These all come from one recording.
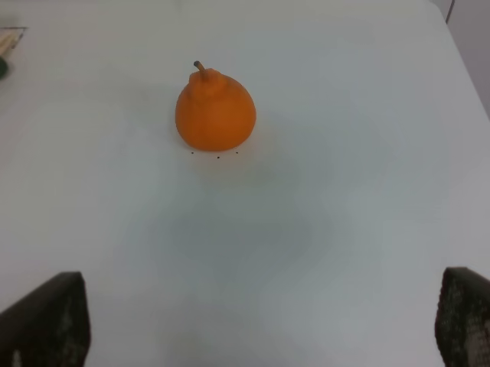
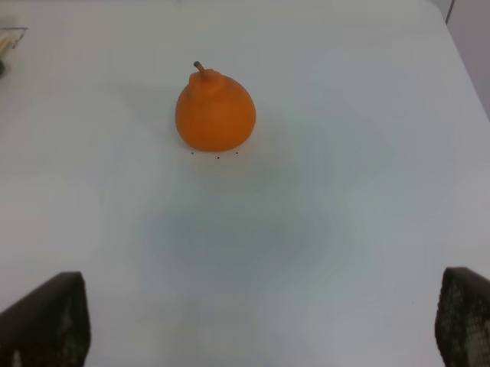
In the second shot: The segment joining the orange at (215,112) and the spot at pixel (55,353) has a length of 36.3cm.
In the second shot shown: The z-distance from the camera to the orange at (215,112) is 45.5cm.
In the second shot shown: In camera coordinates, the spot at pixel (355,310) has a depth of 38.7cm.
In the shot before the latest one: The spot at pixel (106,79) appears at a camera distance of 56.6cm.
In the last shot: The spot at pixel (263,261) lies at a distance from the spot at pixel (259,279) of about 1.8cm.
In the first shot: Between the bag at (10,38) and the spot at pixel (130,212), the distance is 32.6cm.
